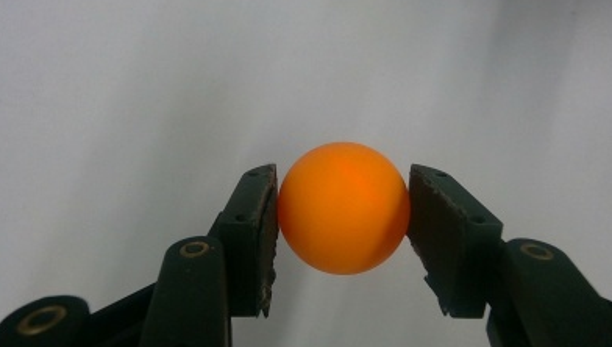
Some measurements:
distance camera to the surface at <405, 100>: 179mm.
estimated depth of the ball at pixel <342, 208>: 74mm.
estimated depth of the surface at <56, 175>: 172mm.
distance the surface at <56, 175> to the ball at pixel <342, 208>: 166mm.
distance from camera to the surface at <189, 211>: 169mm.
